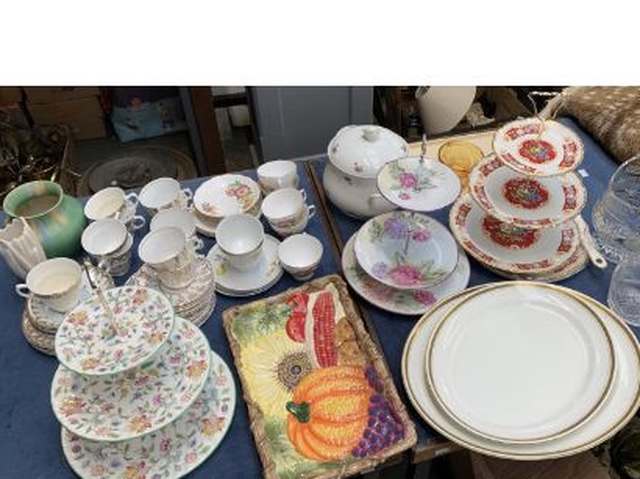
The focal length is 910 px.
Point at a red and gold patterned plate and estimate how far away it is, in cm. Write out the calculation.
Pixel: (511, 242)
Endpoints: (450, 225), (570, 256)
Size in pixels = sqrt((570 - 450)^2 + (256 - 225)^2) = 124 px
Real size: about 23.5 cm
Depth = focal length * real size / size in pixels = 910 * 23.5 / 124 = 172.5 cm
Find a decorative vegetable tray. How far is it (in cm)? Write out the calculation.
Pixel: (314, 387)
Endpoints: (281, 294), (345, 476)
Size in pixels = sqrt((345 - 281)^2 + (476 - 294)^2) = 193 px
Real size: about 32.4 cm
Depth = focal length * real size / size in pixels = 910 * 32.4 / 193 = 152.8 cm
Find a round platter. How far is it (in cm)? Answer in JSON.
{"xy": [542, 450], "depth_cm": 144.3}
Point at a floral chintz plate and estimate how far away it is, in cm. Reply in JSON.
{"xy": [161, 443], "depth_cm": 145.6}
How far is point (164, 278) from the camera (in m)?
1.577
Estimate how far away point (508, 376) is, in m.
1.533
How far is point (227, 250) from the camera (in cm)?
164.2
